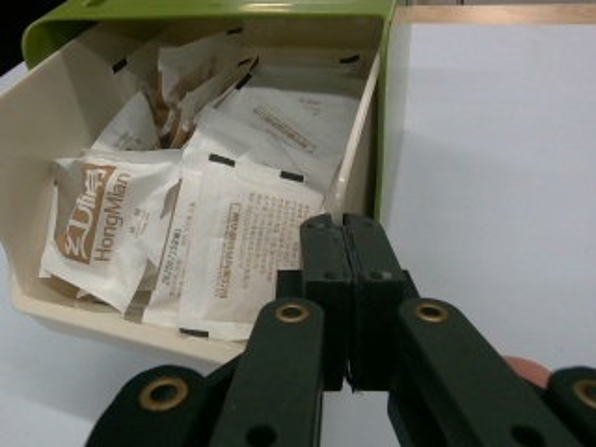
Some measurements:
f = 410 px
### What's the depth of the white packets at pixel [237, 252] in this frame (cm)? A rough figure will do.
about 14 centimetres

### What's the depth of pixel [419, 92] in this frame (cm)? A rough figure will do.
about 32 centimetres

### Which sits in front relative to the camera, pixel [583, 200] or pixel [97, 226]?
pixel [97, 226]

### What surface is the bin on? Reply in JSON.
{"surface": "smooth, flat surface", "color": "white"}

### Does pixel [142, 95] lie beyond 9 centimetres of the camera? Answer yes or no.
yes

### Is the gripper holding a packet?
No, the gripper's jaws are closed with no packet between them.

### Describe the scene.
A dark gripper with brass-colored rings at its joints reaches in from the bottom of the view. Beyond it is an open cream drawer-like bin with a green outer casing, filled with small white packets printed in brown. One packet shows the name HongMian.

